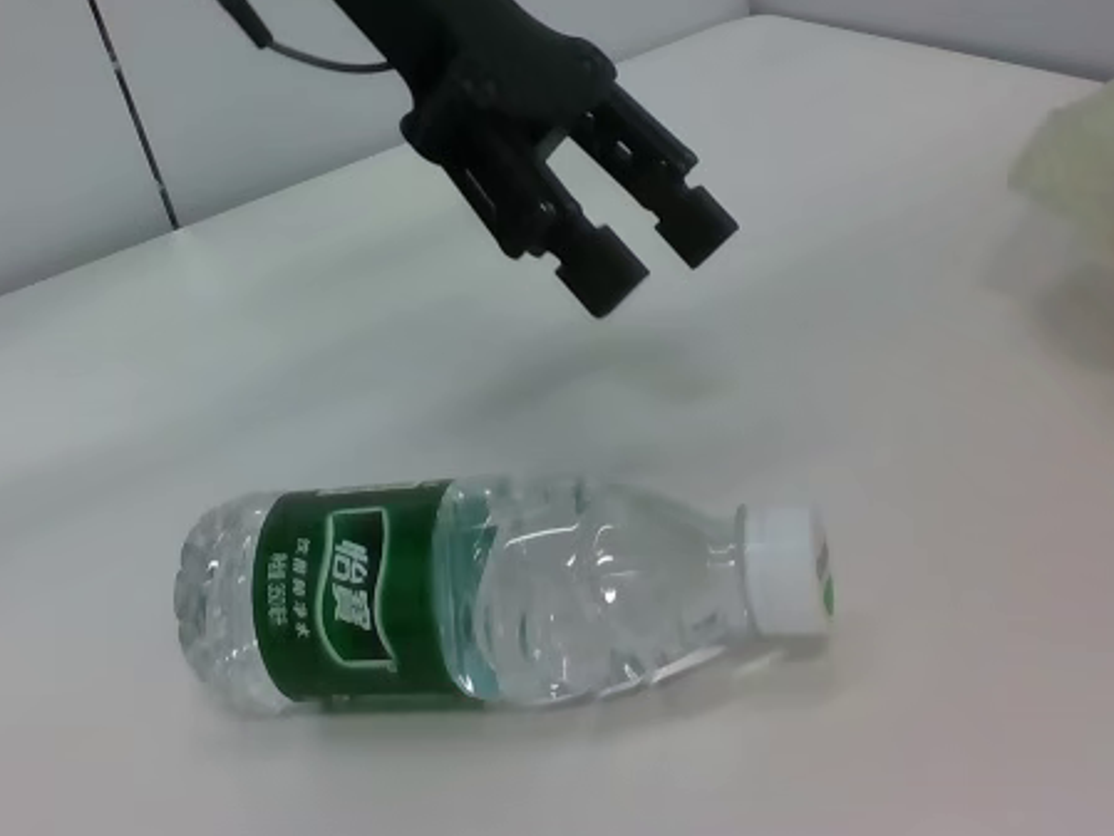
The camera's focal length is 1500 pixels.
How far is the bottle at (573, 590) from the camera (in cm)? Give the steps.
Physical size ≈ 18.1 cm
Endpoints: (174, 602), (832, 583)
Size in pixels = √((832 - 174)² + (602 - 583)²) = 658 px
Distance = focal length × physical size / size in pixels = 1500 × 18.1 / 658 = 41.3 cm
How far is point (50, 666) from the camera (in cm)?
50.2
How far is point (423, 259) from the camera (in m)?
0.746
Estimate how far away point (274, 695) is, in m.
0.416
